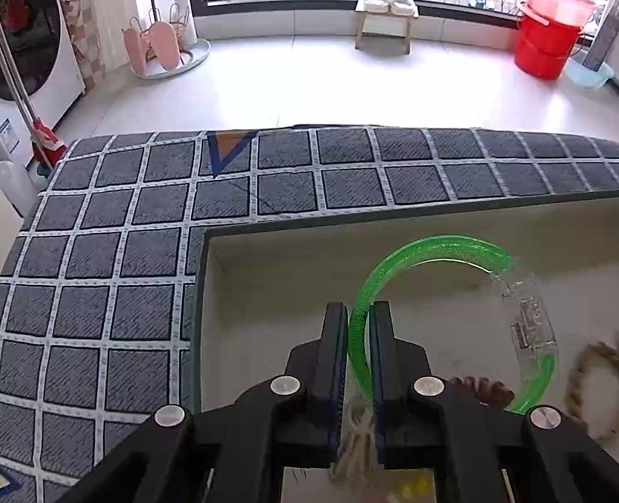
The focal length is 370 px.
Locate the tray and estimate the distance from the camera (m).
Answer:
(476, 211), 0.184 m

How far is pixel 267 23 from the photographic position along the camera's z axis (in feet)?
5.077

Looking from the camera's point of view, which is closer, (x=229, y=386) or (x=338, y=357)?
(x=338, y=357)

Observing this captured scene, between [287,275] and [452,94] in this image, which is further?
[452,94]

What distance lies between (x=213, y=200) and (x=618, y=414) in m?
0.273

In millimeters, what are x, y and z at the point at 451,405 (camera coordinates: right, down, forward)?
(29, 34, 72)

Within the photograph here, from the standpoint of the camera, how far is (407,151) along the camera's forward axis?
0.253m

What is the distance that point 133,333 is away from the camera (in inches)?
7.22

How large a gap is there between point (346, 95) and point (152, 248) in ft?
3.959

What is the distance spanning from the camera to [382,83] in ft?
4.288

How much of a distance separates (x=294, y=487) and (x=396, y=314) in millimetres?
98

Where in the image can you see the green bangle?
(434, 248)

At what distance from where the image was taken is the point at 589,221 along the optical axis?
19.1 centimetres

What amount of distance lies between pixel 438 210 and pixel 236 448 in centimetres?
15.6

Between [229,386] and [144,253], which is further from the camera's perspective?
[144,253]

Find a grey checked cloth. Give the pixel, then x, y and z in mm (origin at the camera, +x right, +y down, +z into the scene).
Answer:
[112,262], at (-122, 9, 209)

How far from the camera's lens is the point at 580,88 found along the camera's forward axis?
1.350 metres

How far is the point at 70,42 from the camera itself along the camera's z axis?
1.159 m

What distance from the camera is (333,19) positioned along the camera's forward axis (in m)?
1.513

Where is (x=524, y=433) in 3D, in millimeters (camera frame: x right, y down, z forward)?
(43, 39, 62)
